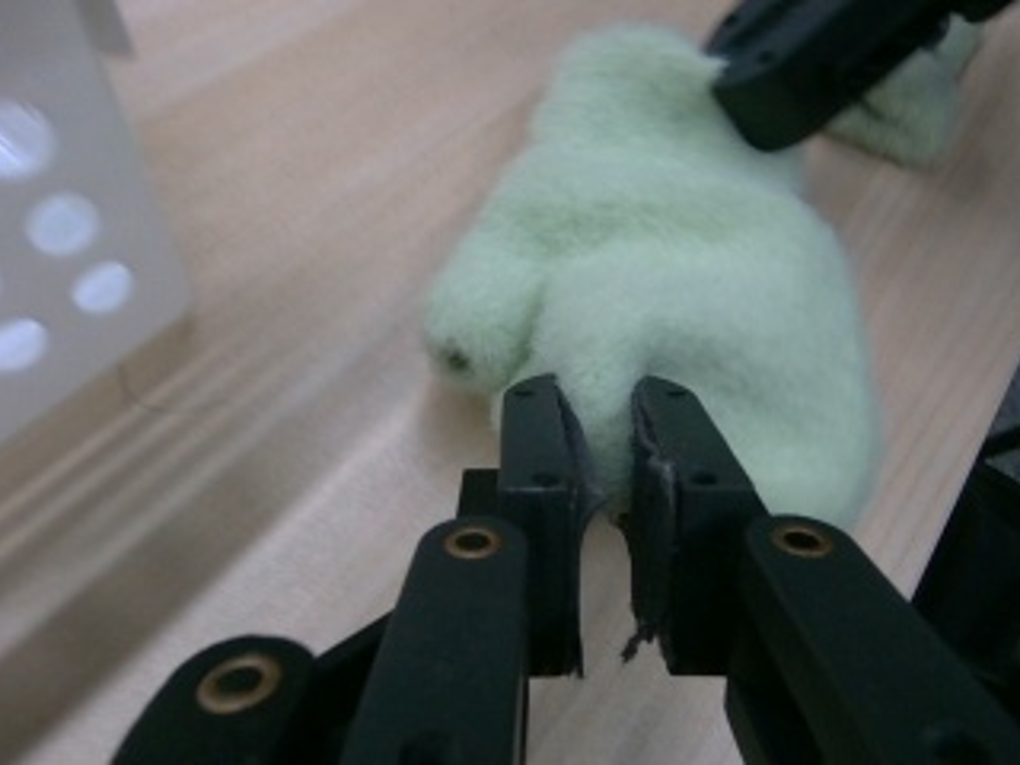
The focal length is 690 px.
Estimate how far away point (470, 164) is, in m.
0.17
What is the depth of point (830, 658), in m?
0.05
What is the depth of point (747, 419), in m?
0.10
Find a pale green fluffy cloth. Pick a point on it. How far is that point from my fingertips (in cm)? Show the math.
Where the fingertips would meet: at (597, 428), depth ≈ 11.4 cm
Pale green fluffy cloth: at (648, 262), depth ≈ 11.0 cm
Ahead = object depth − fingertip depth = 11.0 − 11.4 = -0.4 cm
Right of the fingertips ≈ 0.8 cm
Down from the fingertips ≈ -2.6 cm
Distance = √(ahead² + right² + down²) = √((-0.4)² + 0.8² + (-2.6)²) = 2.7 cm
